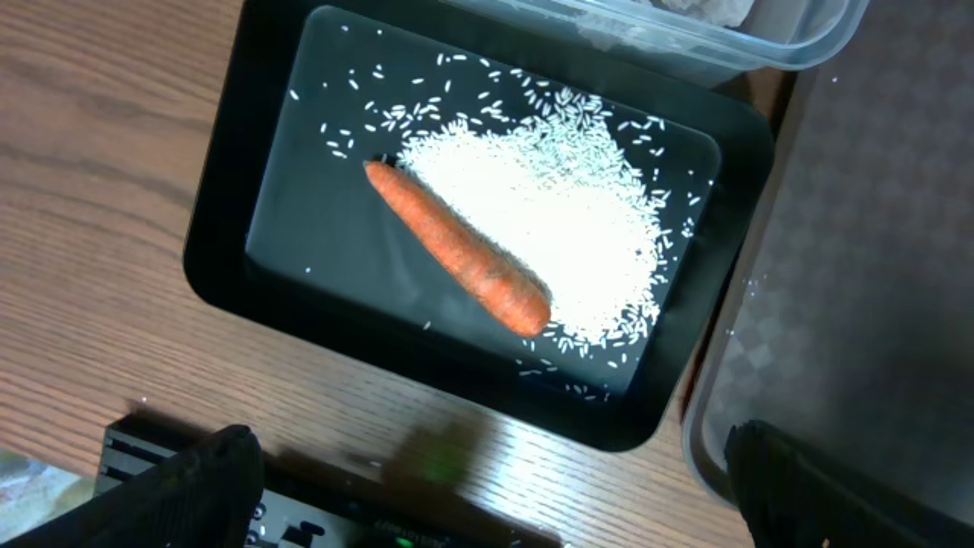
The distance separating the black tray near (248, 253) from the fingertips is 260 millimetres.
Measured sideways from the fingers, the position of the carrot near (509, 296) is 11 millimetres right.
The gripper's remaining advance to be level with the carrot near (509, 296) is 164 millimetres.
